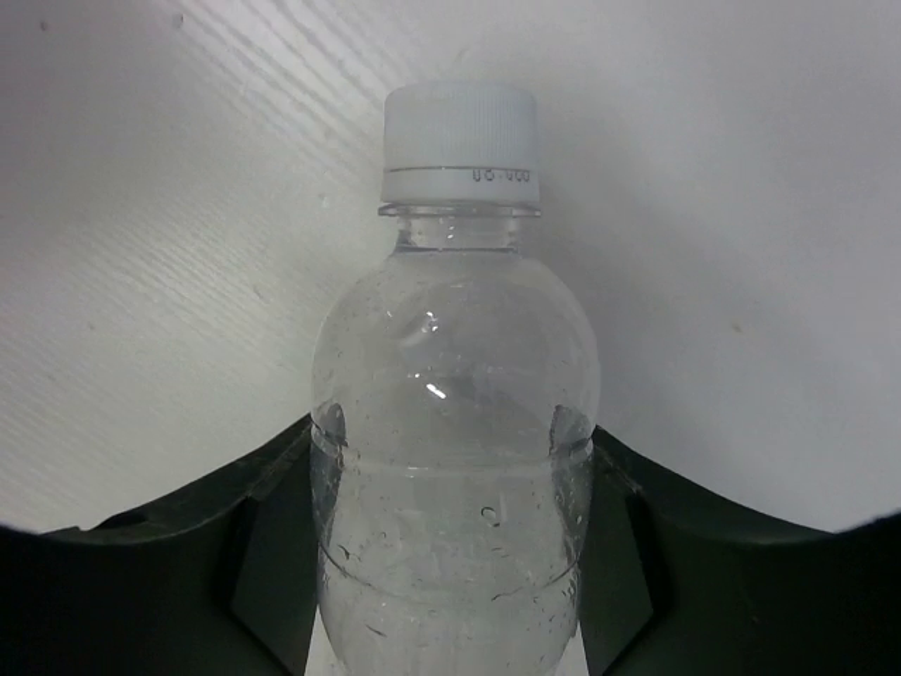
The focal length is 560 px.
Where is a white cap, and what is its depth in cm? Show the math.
Location: (461, 140)
Edge pixels: (460, 82), (460, 200)
Span in pixels = 200 - 82 = 118 px
True span: about 2.4 cm
Distance from the camera = focal length * true span / span in pixels = 560 * 2.4 / 118 = 11.4 cm
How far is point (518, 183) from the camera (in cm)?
11.6
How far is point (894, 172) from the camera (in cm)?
19.1
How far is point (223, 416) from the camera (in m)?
0.206
